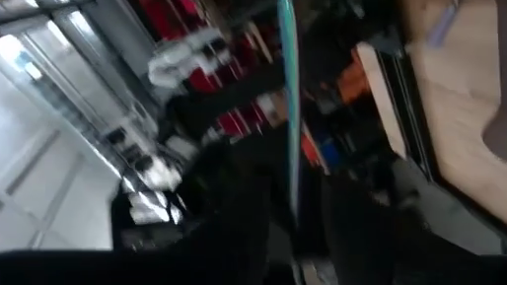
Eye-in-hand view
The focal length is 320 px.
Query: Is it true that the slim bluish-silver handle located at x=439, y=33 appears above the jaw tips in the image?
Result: Yes.
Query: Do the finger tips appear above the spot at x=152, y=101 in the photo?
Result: No.
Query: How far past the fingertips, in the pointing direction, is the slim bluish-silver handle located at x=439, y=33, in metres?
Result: 0.345 m ahead.
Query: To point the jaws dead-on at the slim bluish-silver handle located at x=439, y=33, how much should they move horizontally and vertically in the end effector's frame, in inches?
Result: Move the gripper 8.3 in to the right and 1.5 in up.
